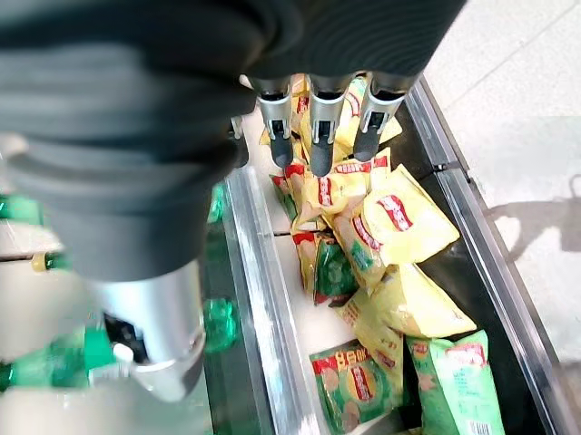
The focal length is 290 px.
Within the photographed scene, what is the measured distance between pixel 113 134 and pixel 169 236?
0.023 m

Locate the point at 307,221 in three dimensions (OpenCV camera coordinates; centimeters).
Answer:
(5.6, -1.8, 52.3)

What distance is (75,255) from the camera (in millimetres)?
61

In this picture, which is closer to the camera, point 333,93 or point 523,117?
point 333,93

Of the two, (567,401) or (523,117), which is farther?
(523,117)

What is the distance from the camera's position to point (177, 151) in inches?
2.05

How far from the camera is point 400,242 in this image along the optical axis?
1.416ft

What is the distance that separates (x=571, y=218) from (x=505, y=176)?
106 millimetres

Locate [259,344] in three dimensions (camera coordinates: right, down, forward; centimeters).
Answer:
(-1.6, 10.1, 25.4)

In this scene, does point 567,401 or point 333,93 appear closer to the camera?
point 333,93

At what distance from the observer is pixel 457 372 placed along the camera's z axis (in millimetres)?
377

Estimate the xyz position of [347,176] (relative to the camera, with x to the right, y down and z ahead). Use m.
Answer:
(0.125, -0.098, 0.507)

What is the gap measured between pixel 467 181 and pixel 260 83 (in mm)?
462

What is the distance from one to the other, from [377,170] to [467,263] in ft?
0.693

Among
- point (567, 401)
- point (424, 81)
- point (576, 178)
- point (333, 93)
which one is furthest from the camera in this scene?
point (424, 81)

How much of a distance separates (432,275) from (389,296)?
3.36 inches

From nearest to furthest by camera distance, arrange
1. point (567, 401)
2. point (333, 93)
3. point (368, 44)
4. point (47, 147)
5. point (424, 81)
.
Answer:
point (47, 147)
point (368, 44)
point (333, 93)
point (567, 401)
point (424, 81)

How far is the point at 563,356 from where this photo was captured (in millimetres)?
383

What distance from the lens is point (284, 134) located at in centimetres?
16.8

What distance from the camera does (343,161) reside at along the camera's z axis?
0.525m

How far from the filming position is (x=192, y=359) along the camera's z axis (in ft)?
0.305

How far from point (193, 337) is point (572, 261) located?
532 millimetres

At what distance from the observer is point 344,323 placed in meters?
0.543
